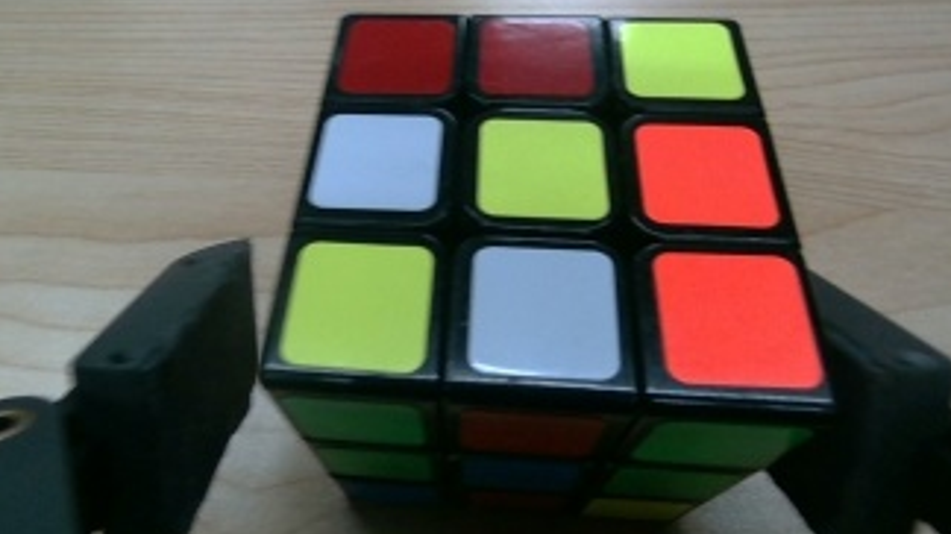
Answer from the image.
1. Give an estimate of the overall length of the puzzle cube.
7.0 cm
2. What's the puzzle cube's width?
4.8 cm
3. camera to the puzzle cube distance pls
6.0 cm
